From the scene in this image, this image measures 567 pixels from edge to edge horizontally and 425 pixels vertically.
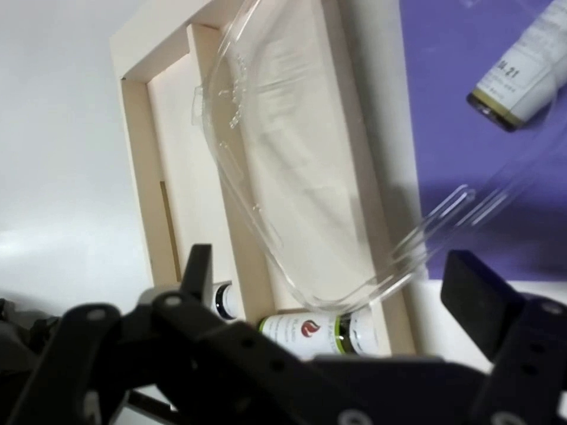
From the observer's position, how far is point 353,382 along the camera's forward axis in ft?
0.30

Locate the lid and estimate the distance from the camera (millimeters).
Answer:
(305, 194), 257 millimeters

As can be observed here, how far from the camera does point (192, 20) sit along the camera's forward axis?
0.903 ft

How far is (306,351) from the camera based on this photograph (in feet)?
0.77

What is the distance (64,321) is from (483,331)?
121 mm

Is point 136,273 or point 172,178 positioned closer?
point 172,178

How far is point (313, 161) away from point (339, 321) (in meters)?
0.09

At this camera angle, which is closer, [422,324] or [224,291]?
[422,324]

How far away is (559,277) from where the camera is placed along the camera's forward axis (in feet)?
0.61

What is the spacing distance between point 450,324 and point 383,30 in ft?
0.48

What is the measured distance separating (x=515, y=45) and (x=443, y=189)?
0.07 m

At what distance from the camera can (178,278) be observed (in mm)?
330

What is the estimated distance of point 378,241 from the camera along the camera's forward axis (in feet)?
0.71

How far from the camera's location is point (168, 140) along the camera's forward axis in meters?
0.33

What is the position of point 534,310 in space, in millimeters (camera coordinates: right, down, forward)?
(66, 26, 120)

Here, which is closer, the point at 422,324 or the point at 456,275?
the point at 456,275

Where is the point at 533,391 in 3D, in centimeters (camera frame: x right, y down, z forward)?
(4.5, 3.2, 8.2)

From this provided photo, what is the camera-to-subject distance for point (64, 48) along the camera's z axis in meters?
0.43
